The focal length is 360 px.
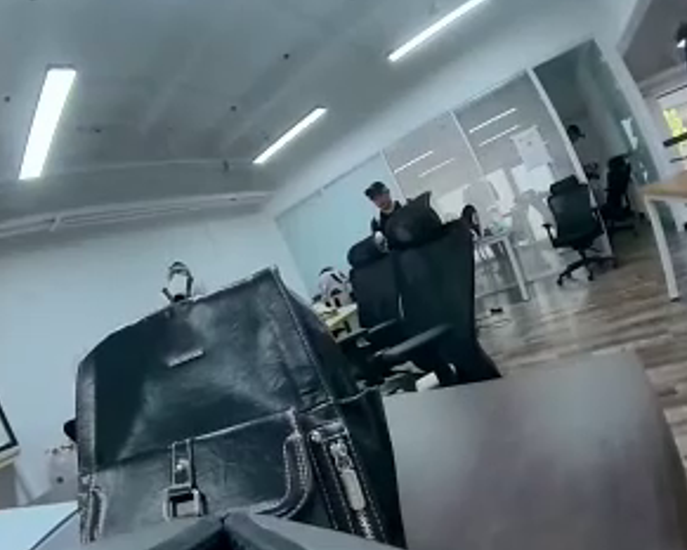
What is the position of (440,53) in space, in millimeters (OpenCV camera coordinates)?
(1399, -2934, 4675)

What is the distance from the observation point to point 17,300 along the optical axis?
8.669 ft

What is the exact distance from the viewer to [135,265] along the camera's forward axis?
390.2 centimetres

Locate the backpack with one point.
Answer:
[223, 390]

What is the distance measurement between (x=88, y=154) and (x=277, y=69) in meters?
2.694

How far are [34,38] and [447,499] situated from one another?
366.1 centimetres

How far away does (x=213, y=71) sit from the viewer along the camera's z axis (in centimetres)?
388.0

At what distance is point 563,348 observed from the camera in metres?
2.525

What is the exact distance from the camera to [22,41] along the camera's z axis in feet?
6.200

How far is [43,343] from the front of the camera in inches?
107.15

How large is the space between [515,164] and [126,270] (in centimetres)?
498.3

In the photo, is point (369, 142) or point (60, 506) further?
point (369, 142)

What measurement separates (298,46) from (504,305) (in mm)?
4068

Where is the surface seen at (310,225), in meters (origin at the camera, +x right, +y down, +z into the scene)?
(-0.520, -0.815, 5.920)

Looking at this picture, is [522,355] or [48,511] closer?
[48,511]

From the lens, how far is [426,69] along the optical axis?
15.772 feet

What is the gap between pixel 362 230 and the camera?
18.062 feet
